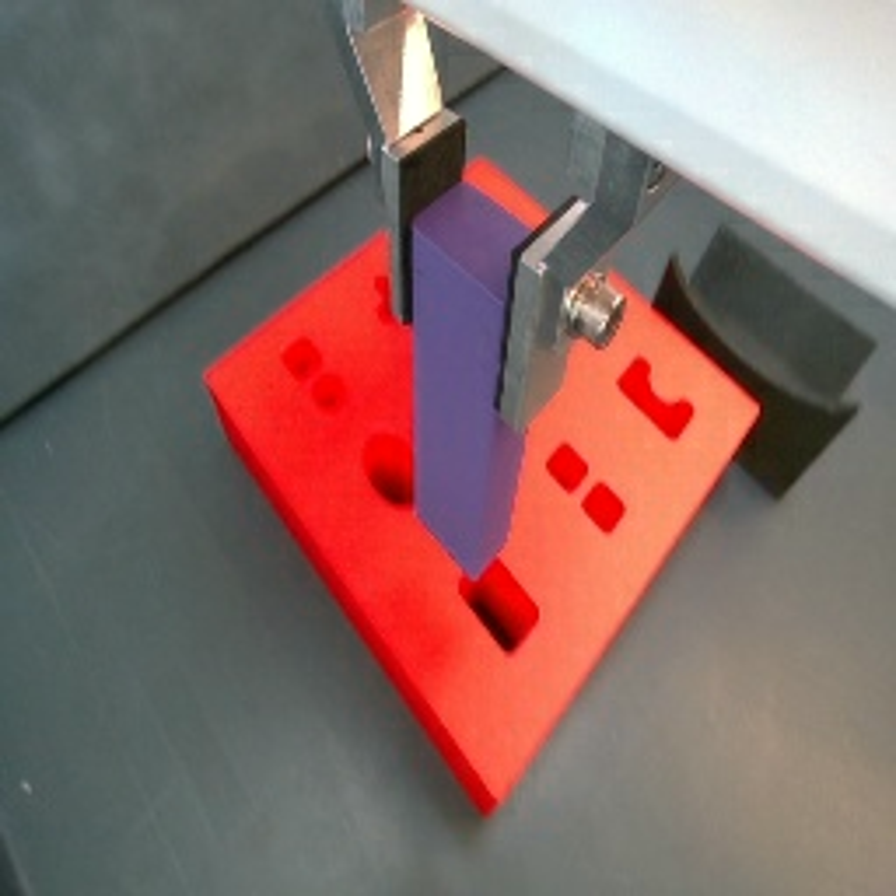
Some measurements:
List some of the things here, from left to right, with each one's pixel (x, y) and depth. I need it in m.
red board with holes: [316, 404]; 0.310 m
black curved plastic part: [768, 334]; 0.392 m

